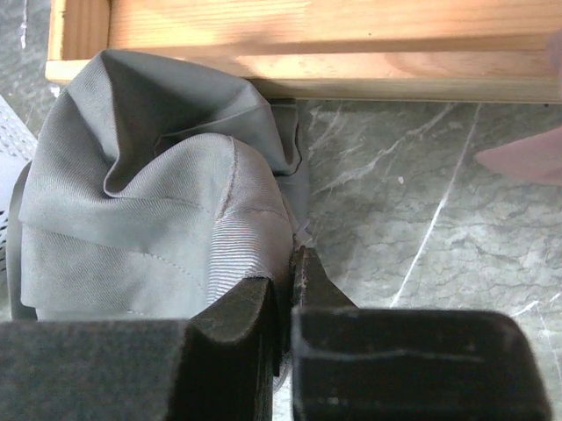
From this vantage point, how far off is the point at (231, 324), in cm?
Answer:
Approx. 7.5 centimetres.
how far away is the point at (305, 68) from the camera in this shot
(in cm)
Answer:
Approx. 25.0 centimetres.
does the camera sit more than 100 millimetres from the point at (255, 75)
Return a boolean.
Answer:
True
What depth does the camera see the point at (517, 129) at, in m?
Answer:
Approx. 0.249 metres.
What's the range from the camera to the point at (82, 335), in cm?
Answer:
Approx. 3.4 centimetres.
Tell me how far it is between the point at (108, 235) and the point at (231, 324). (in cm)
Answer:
Approx. 14.7 centimetres.
